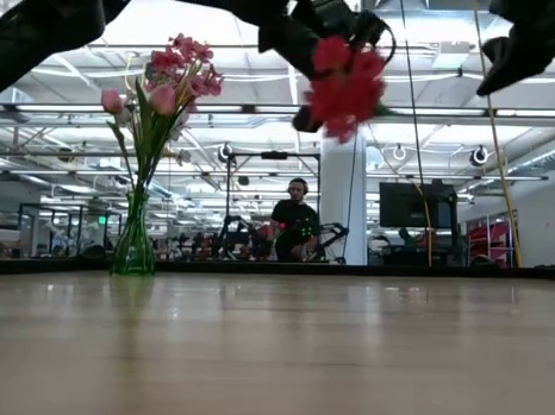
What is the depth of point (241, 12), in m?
0.57
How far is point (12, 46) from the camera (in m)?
0.42
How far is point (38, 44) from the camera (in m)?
0.44
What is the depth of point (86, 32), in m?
0.48
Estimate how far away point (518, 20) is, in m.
0.52
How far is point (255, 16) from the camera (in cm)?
57.3
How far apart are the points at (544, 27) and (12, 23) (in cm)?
59.4
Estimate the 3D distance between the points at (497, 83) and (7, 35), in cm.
59.6
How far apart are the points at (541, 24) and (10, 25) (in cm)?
59.7
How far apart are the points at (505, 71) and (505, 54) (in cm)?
2.4
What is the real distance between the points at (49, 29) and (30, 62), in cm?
4.9
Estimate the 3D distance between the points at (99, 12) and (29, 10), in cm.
7.5
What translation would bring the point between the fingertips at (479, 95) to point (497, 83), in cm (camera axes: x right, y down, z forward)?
1.7, -1.2, -1.5
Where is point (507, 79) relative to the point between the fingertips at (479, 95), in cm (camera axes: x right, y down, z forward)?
2.9, -1.6, -2.0
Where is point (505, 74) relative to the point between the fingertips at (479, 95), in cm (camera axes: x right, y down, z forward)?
2.6, -2.2, -2.1
